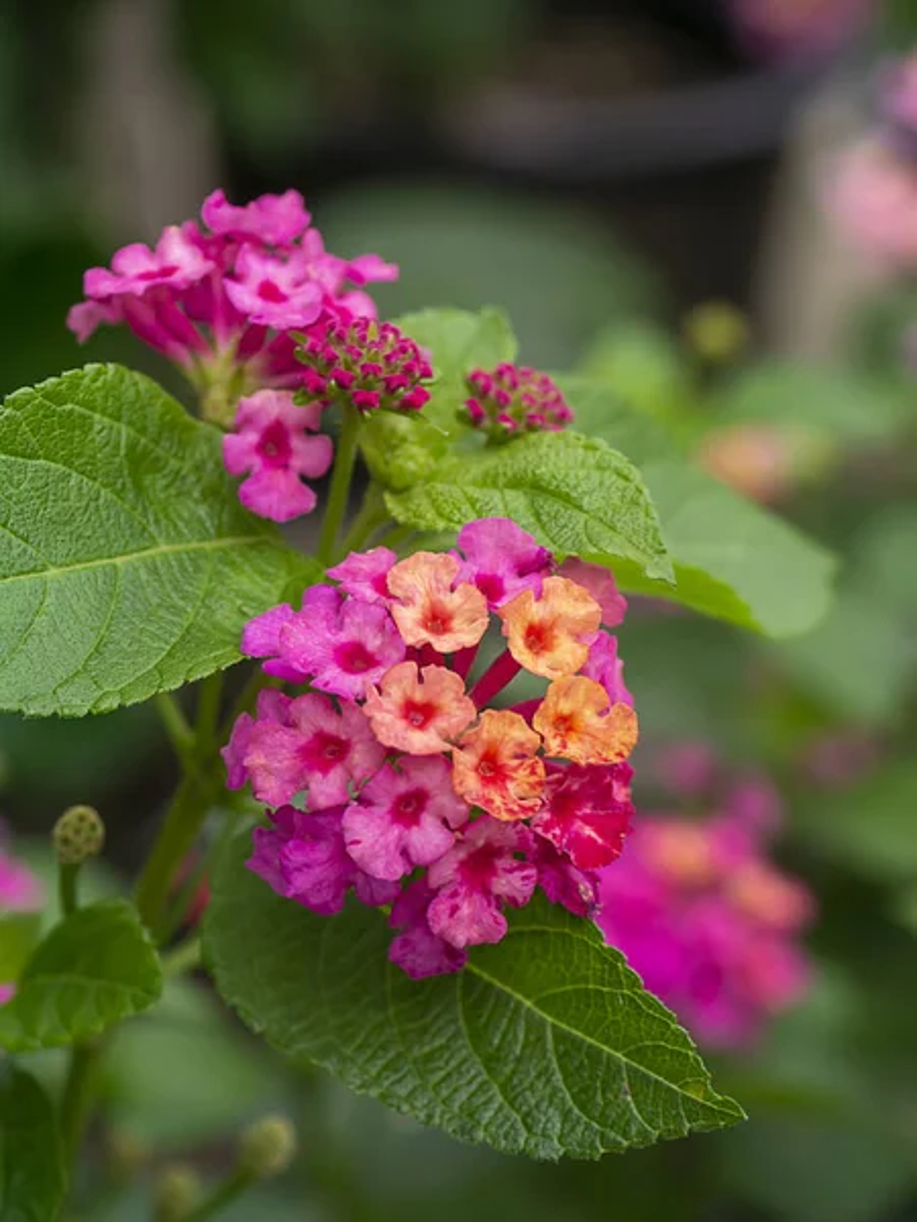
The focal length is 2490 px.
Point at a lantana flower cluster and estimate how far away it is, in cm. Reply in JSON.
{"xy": [441, 742], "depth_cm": 20.1}
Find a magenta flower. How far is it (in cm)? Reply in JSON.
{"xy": [231, 294], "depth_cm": 22.0}
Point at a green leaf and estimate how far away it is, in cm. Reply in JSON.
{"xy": [465, 1029], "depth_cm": 21.2}
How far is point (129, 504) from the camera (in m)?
0.217
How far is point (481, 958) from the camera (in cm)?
21.4
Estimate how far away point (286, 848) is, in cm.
20.5
